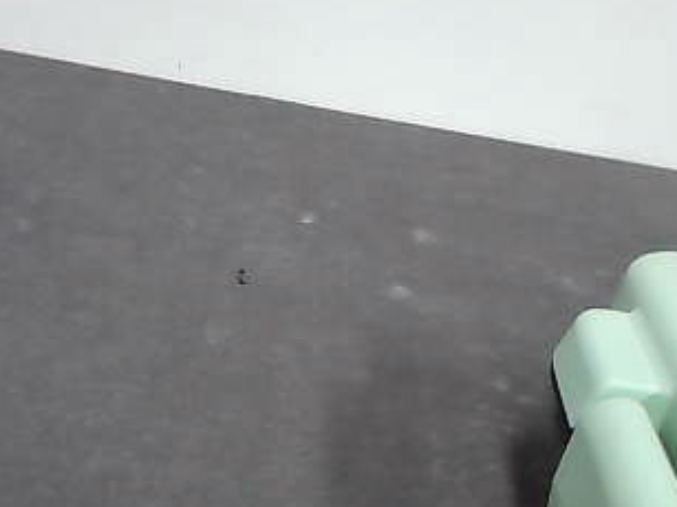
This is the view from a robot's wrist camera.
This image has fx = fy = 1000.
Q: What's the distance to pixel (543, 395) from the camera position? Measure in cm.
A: 41.6 centimetres.
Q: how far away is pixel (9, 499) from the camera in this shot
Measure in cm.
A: 31.3 centimetres.
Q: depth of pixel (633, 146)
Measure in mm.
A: 734 millimetres.
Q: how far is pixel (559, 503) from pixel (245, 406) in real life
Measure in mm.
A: 133 millimetres.
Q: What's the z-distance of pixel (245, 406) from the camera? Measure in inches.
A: 14.8 inches.
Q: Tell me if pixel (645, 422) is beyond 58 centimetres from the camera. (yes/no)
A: No.
